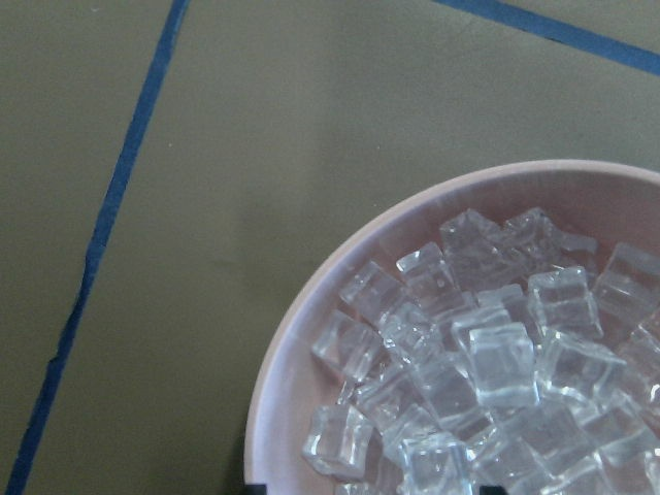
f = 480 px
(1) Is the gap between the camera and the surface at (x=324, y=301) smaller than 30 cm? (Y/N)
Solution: Y.
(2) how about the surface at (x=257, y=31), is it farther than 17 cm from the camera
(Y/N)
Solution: Y.
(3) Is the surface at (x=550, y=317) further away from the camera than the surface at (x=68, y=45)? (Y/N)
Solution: N.
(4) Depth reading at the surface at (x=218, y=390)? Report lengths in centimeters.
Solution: 26.1 cm.
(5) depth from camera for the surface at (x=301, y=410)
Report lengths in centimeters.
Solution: 20.4 cm.
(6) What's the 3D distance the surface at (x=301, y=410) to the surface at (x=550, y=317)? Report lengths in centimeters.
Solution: 11.0 cm.
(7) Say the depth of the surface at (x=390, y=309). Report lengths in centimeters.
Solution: 20.1 cm.
